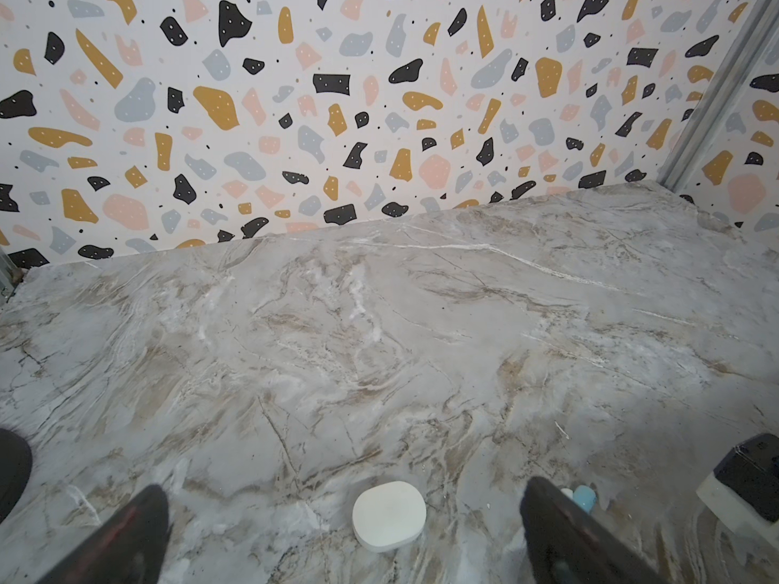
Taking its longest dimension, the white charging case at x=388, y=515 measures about 59 mm.
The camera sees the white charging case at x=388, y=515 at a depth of 280 mm.
